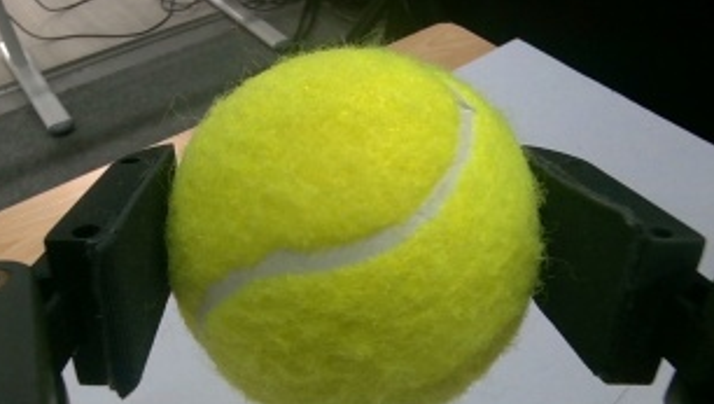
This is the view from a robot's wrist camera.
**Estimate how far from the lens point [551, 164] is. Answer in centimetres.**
Around 10.3 centimetres.

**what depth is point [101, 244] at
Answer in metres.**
Its depth is about 0.072 metres.

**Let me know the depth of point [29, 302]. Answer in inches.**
2.5 inches from the camera.

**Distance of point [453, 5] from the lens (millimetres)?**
About 1593 millimetres.

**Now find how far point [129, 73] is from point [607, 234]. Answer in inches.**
Close to 71.2 inches.

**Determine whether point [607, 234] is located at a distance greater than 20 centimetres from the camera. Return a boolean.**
false

